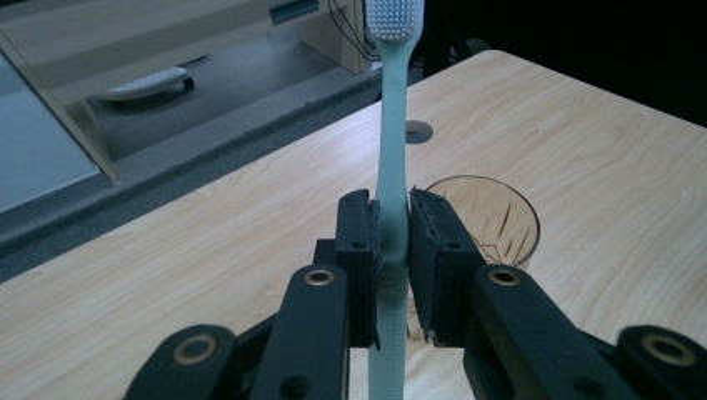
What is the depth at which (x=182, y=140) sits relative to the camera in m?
1.449

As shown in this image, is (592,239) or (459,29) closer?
(592,239)

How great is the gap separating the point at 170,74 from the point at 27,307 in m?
1.559

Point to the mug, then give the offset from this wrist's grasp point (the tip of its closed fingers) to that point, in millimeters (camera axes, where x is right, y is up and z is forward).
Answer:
(484, 220), offset (86, -8, 152)

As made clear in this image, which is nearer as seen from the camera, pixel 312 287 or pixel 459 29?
pixel 312 287

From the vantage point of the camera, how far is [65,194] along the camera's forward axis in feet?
4.077

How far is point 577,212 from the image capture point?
34.4cm

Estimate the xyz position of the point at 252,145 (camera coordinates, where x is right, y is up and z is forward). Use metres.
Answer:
(-0.390, 0.210, 1.395)

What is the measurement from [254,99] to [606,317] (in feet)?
5.133

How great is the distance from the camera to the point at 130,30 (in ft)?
3.643

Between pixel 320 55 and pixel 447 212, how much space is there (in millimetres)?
1882

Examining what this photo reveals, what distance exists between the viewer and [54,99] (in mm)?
1097

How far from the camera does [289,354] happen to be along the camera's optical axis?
0.053 meters

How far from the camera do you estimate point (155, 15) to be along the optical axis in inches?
44.17

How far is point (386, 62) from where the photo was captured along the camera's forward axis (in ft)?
0.311

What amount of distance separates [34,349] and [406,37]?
0.386 m

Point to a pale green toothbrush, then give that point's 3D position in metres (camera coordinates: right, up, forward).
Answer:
(392, 150), at (0.011, 0.013, 0.099)

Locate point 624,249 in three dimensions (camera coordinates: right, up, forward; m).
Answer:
(0.237, -0.043, 0.314)

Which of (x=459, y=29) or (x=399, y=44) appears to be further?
(x=459, y=29)
